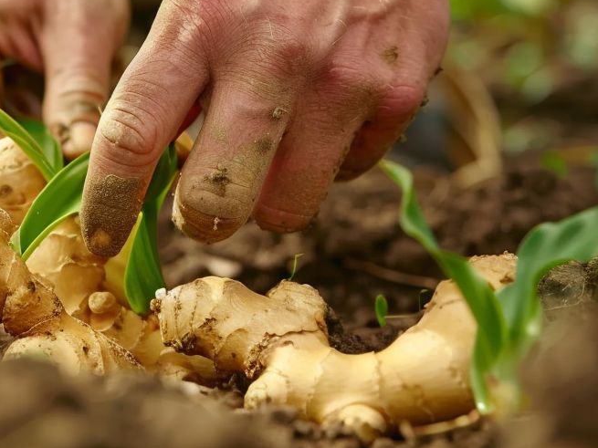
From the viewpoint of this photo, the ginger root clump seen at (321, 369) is 0.631 metres away.
